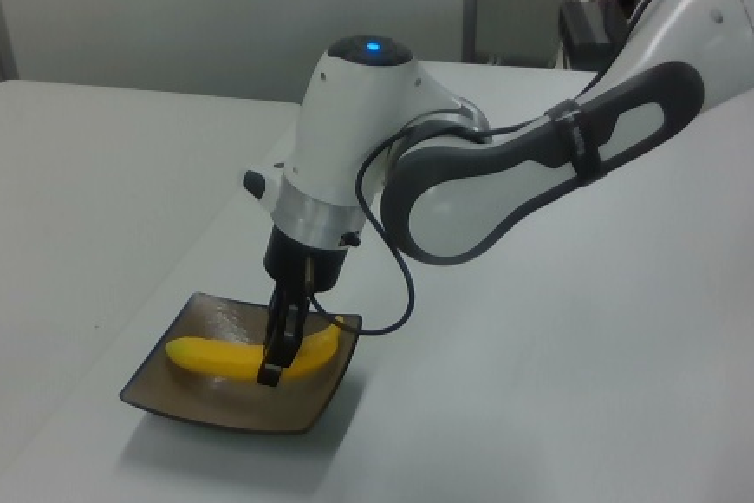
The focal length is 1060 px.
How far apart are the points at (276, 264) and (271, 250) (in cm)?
1.5
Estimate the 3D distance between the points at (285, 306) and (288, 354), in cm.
4.8
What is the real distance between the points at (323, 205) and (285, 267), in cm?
8.2
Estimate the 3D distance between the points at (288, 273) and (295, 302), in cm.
3.2
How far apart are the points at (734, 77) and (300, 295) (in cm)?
41.0
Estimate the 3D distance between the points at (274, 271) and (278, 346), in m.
0.07
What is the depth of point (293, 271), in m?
0.98
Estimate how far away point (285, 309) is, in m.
1.00
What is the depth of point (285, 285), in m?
0.99
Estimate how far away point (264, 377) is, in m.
1.07
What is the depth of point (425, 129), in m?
0.88
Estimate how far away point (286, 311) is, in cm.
100.6
